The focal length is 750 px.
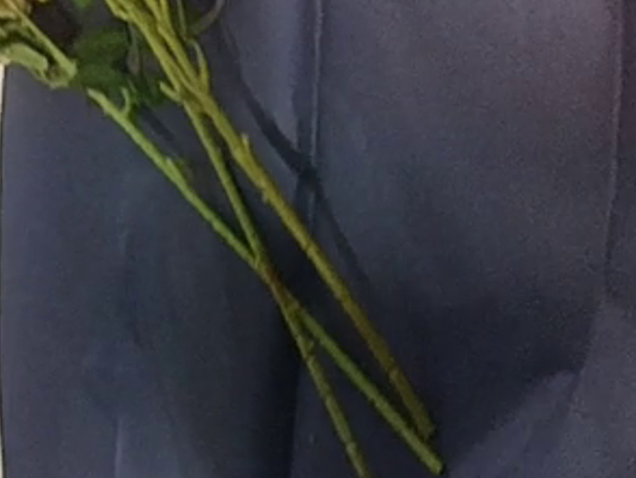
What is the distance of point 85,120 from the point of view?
41.5cm

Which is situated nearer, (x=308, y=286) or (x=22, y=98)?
(x=308, y=286)

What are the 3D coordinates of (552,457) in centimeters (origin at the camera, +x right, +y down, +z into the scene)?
(9.1, 8.1, 26.7)

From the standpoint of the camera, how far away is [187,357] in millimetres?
377

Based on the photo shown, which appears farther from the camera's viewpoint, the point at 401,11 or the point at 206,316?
the point at 206,316

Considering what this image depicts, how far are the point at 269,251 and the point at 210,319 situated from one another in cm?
5.2

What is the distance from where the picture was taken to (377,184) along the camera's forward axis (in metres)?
0.306

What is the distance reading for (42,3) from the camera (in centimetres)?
39.9

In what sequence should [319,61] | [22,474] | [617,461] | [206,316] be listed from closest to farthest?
1. [617,461]
2. [319,61]
3. [206,316]
4. [22,474]

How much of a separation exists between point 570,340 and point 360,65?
138 mm

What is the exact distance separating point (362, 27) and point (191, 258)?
145 mm

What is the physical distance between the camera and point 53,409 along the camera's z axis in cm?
45.5

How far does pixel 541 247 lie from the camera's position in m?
0.267

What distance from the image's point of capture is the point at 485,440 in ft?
0.931

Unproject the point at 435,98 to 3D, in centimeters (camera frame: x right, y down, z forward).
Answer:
(4.7, -5.5, 28.8)

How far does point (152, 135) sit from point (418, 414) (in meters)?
0.196

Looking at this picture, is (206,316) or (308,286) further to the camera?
(206,316)

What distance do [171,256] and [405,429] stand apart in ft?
0.499

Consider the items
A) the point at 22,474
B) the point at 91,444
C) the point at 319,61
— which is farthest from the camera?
the point at 22,474

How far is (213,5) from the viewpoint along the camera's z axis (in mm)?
348

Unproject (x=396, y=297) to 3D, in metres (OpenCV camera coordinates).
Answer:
(0.032, 0.024, 0.304)

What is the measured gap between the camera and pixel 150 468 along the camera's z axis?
1.317ft

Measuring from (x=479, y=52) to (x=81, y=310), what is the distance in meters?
0.279
